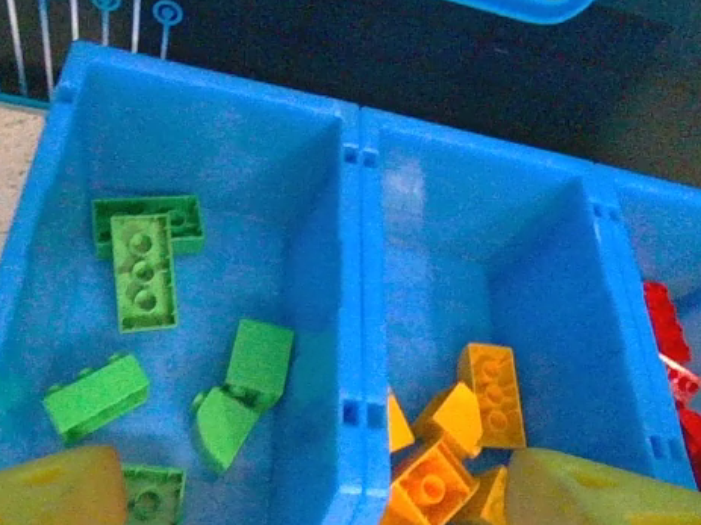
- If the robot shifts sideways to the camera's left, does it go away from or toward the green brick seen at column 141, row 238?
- toward
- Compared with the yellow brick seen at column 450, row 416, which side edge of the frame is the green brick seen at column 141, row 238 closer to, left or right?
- left
